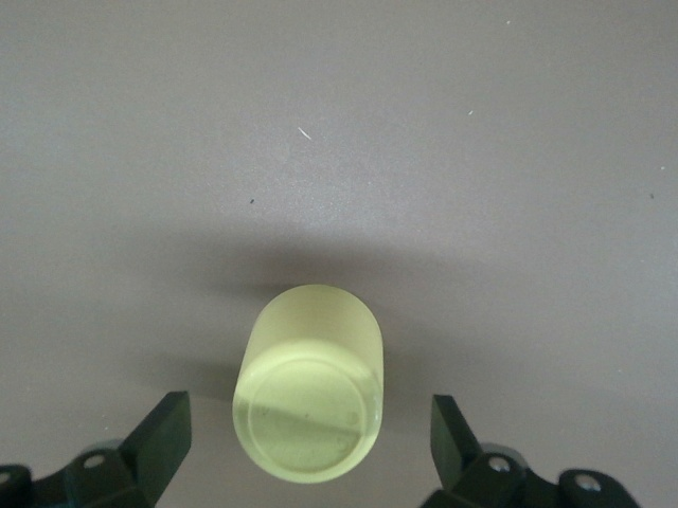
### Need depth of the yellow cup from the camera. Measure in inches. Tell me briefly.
Depth: 5.8 in.

